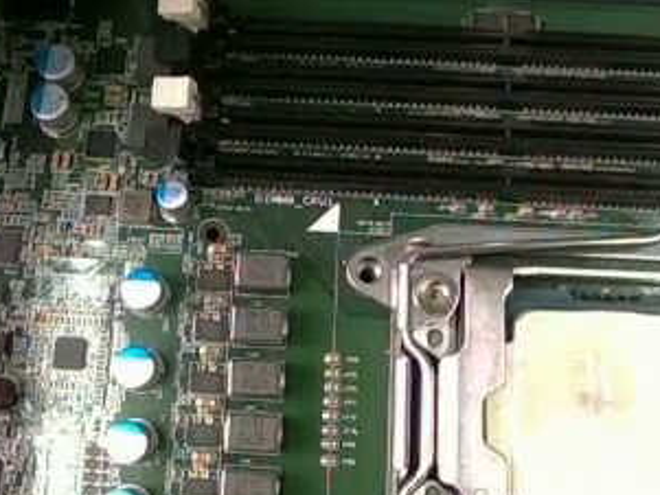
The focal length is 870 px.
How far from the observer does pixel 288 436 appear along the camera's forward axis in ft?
0.559

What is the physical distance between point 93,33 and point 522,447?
0.123m

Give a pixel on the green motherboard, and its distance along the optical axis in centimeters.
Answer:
[25,388], 17.0 centimeters

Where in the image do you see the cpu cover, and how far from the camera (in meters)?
(461, 410), 0.167 meters

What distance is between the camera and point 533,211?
0.593 ft

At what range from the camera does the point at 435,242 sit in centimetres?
17.7

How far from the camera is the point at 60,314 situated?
0.568 ft

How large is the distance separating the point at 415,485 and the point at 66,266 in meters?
0.081

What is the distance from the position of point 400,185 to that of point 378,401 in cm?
4.4

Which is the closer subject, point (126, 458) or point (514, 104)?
point (126, 458)

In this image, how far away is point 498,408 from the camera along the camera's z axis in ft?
0.548

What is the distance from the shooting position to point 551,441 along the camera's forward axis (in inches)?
6.51

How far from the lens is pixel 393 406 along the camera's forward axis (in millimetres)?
170

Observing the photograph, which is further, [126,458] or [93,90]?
[93,90]

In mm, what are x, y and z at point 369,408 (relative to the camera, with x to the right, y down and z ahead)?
(8, 31, 172)

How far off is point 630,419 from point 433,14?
9.2cm

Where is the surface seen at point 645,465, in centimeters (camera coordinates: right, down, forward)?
(5.8, 4.0, 16.5)

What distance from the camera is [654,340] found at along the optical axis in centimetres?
16.9
